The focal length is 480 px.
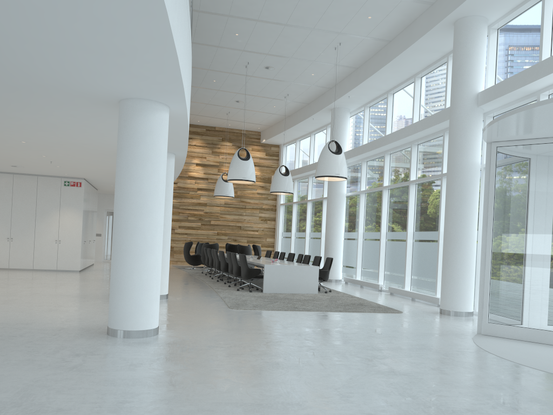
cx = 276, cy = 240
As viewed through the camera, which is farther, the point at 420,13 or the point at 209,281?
the point at 209,281

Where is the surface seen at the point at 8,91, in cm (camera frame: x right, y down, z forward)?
(-344, -192, 615)

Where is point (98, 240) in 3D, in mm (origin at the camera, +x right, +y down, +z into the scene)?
(-8103, -23, 21742)

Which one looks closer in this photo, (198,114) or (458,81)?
(458,81)

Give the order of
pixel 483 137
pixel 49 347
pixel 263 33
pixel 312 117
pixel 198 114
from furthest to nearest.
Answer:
pixel 198 114 > pixel 312 117 > pixel 263 33 > pixel 483 137 > pixel 49 347

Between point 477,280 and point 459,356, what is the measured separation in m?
4.49

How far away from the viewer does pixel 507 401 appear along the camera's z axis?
14.3 ft

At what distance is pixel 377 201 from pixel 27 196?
1124cm

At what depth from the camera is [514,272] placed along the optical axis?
752cm

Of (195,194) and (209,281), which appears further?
(195,194)

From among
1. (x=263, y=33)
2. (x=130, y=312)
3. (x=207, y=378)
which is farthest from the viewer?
(x=263, y=33)

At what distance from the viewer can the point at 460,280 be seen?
9773mm

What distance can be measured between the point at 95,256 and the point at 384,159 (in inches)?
545

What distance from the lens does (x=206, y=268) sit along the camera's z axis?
819 inches

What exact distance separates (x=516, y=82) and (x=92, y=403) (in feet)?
28.3

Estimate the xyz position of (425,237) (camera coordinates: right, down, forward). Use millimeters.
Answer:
(3932, -84, 12612)

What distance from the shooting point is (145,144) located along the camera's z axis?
6.21m

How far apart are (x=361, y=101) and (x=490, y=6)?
682cm

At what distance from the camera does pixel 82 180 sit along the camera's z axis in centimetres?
1576

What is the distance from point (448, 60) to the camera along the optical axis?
1168 cm

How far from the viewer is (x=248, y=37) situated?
41.6 ft

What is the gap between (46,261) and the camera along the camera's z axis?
15505 mm

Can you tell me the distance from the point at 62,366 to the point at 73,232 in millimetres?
11950
